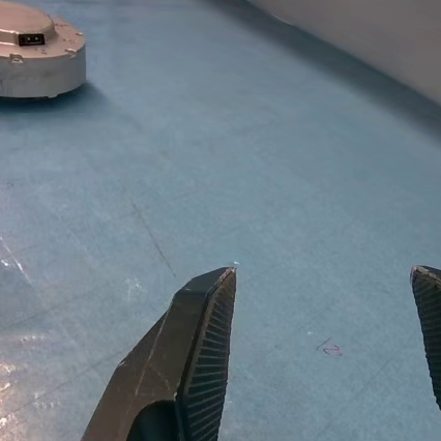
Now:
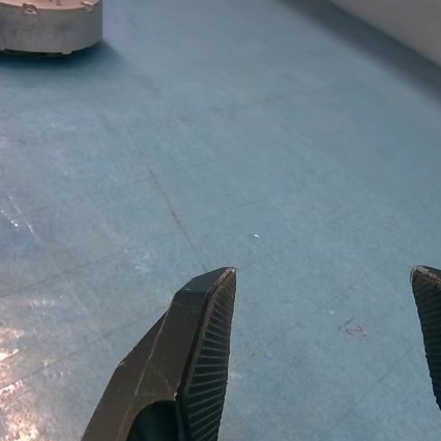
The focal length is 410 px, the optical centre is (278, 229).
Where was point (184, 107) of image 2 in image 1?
[166, 142]
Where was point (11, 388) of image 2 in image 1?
[4, 421]
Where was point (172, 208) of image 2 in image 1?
[155, 241]
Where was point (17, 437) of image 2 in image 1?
out of view
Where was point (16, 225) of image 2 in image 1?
[6, 264]
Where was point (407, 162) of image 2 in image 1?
[381, 184]
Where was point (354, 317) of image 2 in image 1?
[331, 336]
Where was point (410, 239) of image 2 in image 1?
[385, 259]
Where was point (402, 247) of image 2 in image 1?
[377, 267]
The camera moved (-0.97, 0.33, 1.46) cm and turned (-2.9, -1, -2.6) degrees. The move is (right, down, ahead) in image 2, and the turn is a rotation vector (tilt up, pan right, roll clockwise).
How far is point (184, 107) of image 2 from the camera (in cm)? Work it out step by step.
Match in image 1: (166, 142)
Lens distortion: small
Corrected for the turn = (166, 142) rotated by (2.9, 1, 2.6) degrees = (177, 116)
Shift in y = 116 - 107 = 9 px, too small to triangulate
Depth ≈ 33.8 cm
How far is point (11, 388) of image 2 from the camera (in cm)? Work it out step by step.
Match in image 1: (4, 421)
Lens distortion: small
Corrected for the turn = (4, 421) rotated by (2.9, 1, 2.6) degrees = (12, 382)
Shift in y = 382 - 388 = -6 px, too small to triangulate
Depth ≈ 15.6 cm
